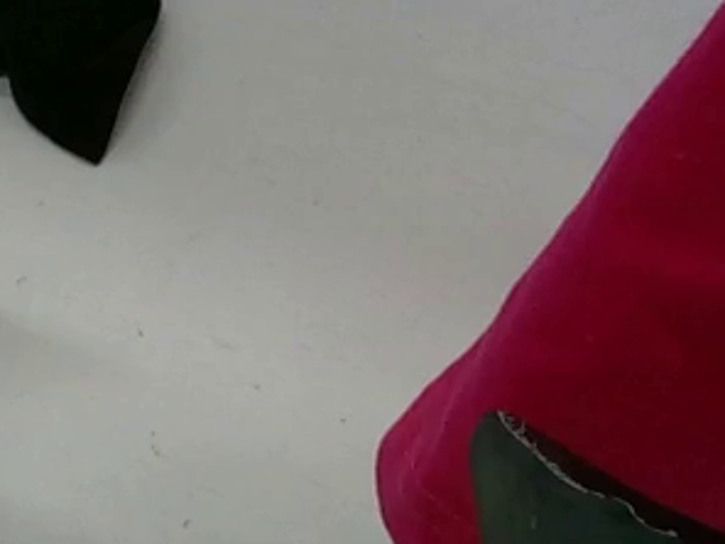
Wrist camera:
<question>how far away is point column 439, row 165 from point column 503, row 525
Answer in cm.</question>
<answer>32.3</answer>
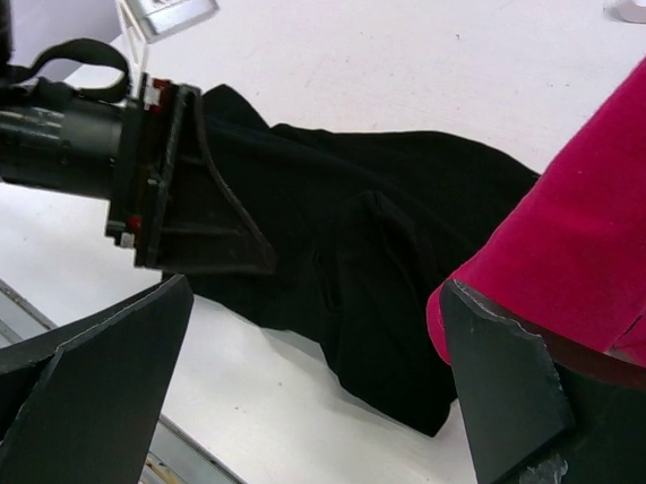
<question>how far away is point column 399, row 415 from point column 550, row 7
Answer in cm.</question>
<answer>52.7</answer>
